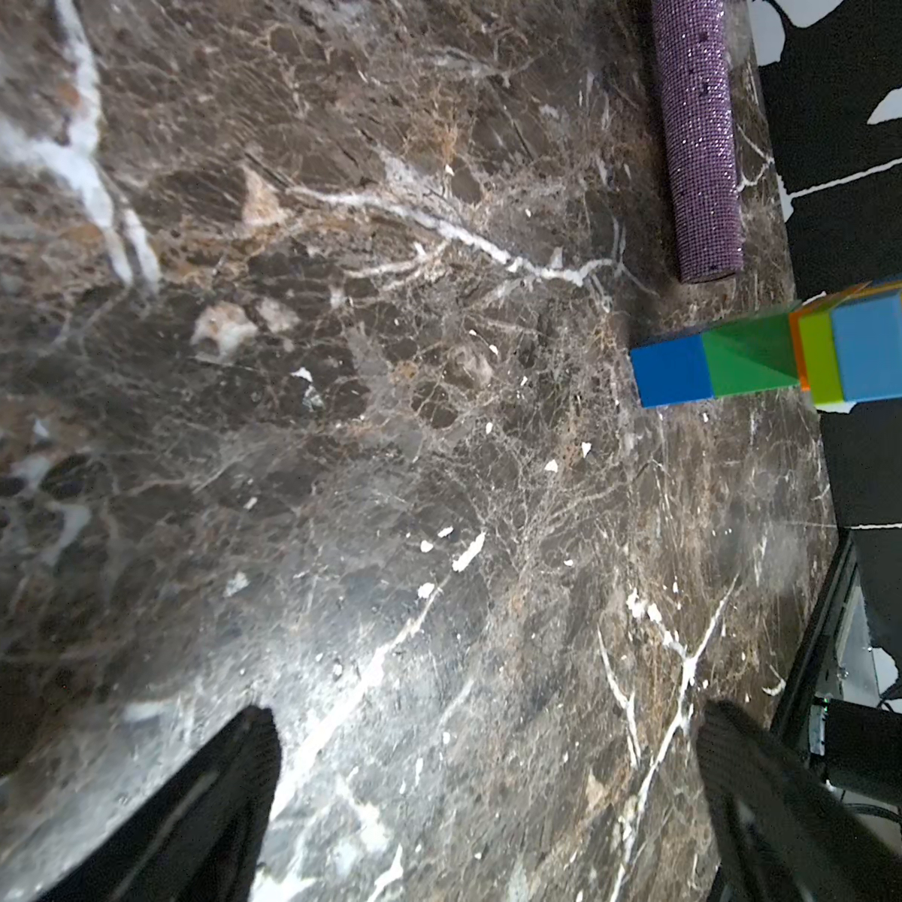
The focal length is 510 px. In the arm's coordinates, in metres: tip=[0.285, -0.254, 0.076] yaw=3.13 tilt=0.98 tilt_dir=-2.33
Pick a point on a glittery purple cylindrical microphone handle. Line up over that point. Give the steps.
Glittery purple cylindrical microphone handle: pixel (697, 174)
Going straight down, the gripper lands at: (320, 667)
Error right in the picture ≈ 0.220 m
Error up in the picture ≈ 0.240 m
Picture right, in the arm's axes = (cos(yaw), sin(yaw)) = (cos(3.13), sin(3.13)) = (-1.000, 0.012)
Picture up, in the arm's axes = (-sin(yaw), cos(yaw)) = (-0.012, -1.000)
Move = error right * picture right + error up * picture up = 0.220 * (-1.000, 0.012) + 0.240 * (-0.012, -1.000) = (-0.223, -0.237) m
Target = tip + move = (0.285, -0.254) + (-0.223, -0.237) = (0.062, -0.491) m
Distance to move = sqrt((-0.223)^2 + (-0.237)^2) = 0.325 m
Lined up before the move (within 0.02 m)? 0.325 >= 0.02, so no
